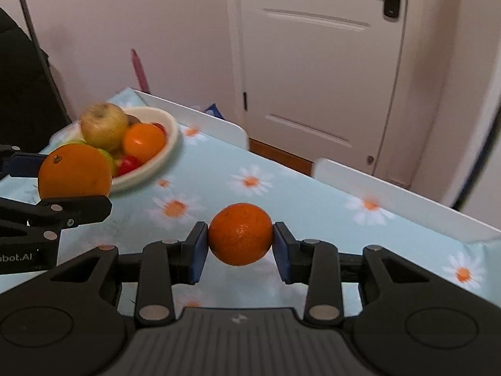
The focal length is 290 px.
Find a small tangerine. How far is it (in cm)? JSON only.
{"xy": [241, 234], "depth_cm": 12.8}
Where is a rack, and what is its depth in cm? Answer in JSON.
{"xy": [23, 2], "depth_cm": 45.2}
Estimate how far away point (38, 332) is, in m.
0.042
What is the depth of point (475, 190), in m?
0.286
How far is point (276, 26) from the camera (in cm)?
119.4
